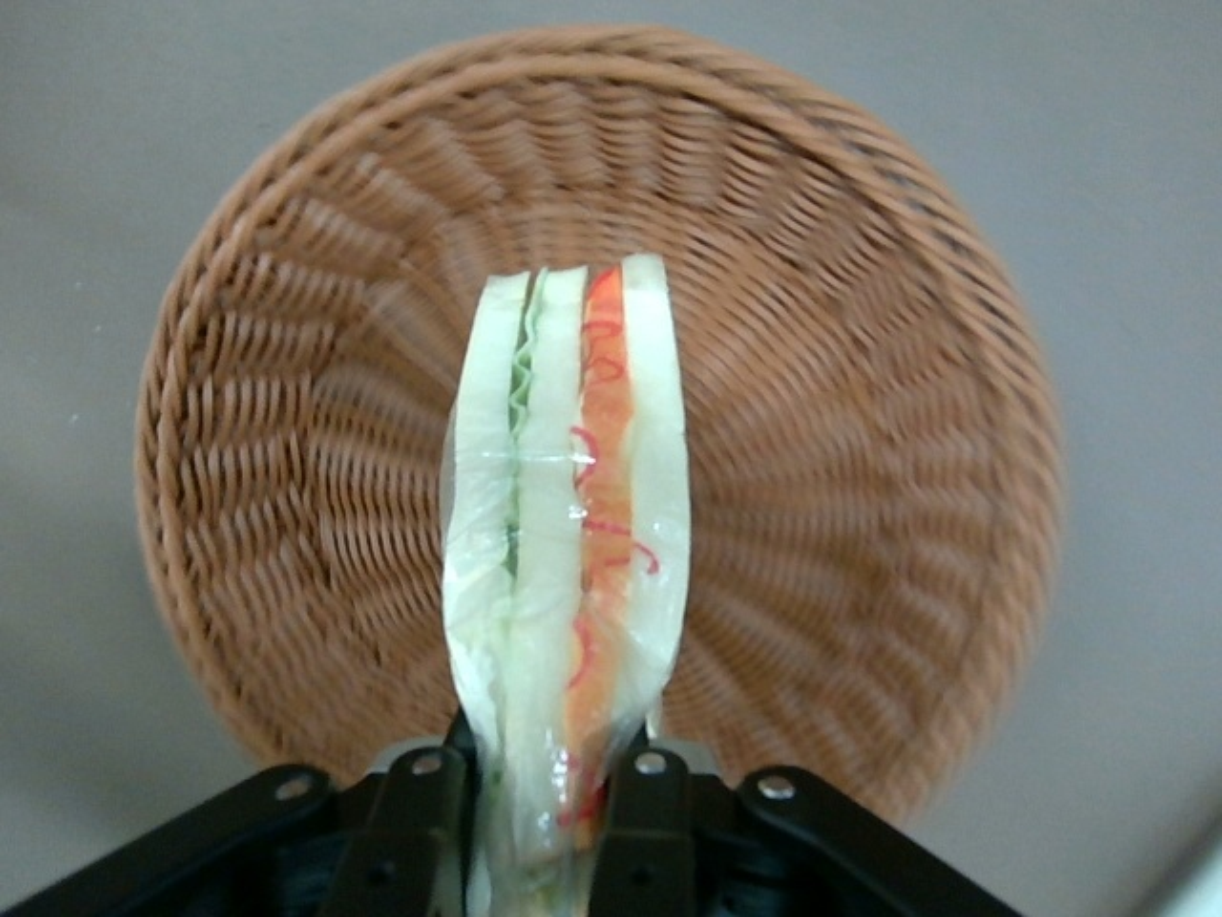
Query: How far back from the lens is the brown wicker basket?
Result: 26.4 cm from the camera.
